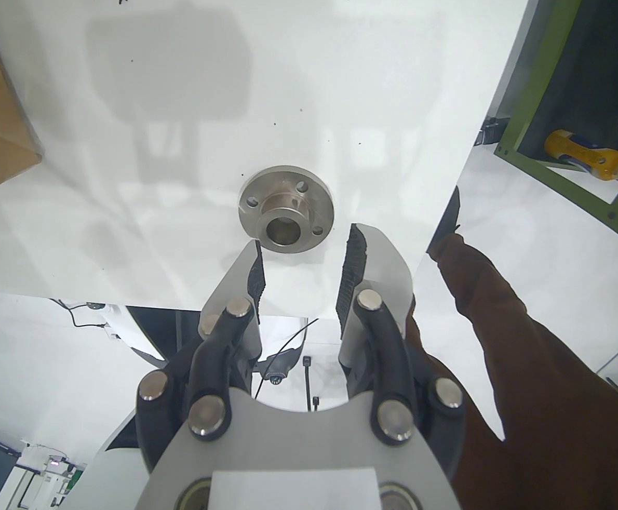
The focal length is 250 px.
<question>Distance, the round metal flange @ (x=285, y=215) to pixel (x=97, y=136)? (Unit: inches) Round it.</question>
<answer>4 in</answer>
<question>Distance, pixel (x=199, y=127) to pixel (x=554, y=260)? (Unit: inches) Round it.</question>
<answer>54 in</answer>
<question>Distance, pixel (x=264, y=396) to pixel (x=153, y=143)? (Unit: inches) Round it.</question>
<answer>66 in</answer>
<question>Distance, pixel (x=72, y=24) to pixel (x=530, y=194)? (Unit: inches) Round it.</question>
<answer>44 in</answer>
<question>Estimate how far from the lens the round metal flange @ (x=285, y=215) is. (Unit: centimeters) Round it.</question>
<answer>13 cm</answer>
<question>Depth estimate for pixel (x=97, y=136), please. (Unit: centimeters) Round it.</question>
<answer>12 cm</answer>
